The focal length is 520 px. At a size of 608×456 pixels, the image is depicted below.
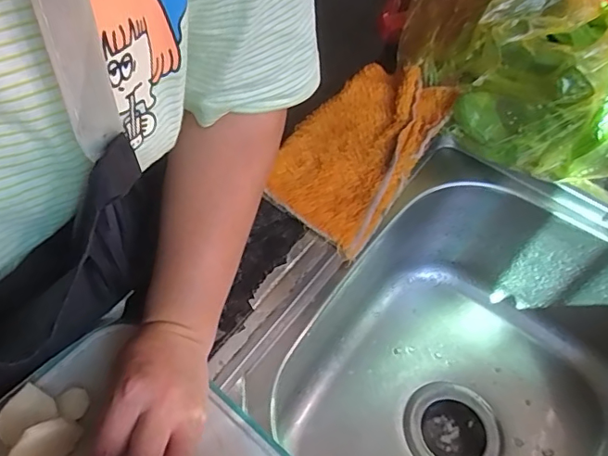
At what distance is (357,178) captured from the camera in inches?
21.19

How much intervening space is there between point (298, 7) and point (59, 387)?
0.320m

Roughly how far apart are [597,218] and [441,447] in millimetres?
316

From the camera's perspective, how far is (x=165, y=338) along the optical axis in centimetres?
36.0

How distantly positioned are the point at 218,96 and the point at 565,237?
443 millimetres

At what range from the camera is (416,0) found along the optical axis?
24.34 inches

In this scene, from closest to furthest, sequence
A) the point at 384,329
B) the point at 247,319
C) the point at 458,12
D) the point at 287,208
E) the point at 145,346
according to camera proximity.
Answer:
1. the point at 145,346
2. the point at 247,319
3. the point at 287,208
4. the point at 458,12
5. the point at 384,329

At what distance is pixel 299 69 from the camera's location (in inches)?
13.54

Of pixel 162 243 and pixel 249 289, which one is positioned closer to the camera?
pixel 162 243

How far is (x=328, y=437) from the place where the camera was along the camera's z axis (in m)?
0.589

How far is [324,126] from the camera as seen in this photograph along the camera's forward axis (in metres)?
0.575

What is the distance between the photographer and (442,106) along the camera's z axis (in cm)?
58.9

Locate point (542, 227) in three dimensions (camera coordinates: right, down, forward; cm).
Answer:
(26.4, -0.1, 60.3)

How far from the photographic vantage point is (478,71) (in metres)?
0.579

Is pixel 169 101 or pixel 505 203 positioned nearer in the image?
pixel 169 101

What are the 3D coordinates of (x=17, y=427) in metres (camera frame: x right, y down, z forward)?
(-0.207, 0.144, 0.358)

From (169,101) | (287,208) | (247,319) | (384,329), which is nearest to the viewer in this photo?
(169,101)

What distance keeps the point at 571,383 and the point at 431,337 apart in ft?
0.550

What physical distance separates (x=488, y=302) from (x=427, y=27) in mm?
352

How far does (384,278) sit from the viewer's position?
0.684 meters

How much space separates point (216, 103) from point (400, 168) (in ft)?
0.860

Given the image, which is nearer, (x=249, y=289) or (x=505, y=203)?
(x=249, y=289)

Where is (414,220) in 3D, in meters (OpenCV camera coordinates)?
(0.135, -0.010, 0.652)
